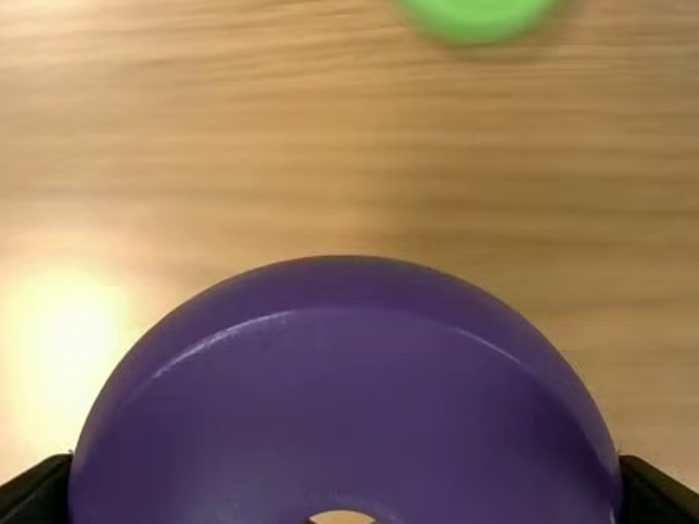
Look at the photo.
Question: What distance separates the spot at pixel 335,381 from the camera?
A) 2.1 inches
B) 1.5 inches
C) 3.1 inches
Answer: C

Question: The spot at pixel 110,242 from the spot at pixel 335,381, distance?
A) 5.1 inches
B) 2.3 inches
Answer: A

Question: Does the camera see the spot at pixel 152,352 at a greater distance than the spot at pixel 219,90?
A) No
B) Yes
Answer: A

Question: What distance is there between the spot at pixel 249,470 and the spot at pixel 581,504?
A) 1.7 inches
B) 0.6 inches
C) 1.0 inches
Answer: A

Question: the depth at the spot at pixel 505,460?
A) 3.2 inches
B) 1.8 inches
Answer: A

